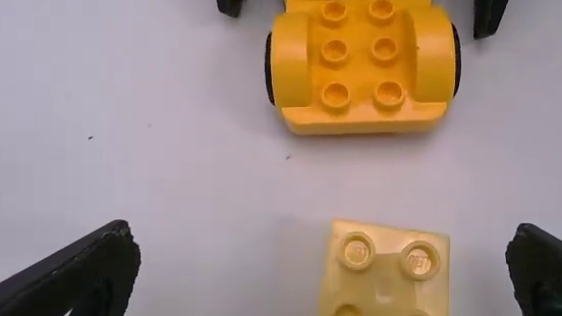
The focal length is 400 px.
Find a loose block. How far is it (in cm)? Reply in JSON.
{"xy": [387, 292], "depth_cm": 10.1}
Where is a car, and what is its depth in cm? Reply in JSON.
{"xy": [360, 70], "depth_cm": 12.9}
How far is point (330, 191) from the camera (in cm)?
13.4
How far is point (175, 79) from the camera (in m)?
0.16
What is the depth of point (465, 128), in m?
0.14
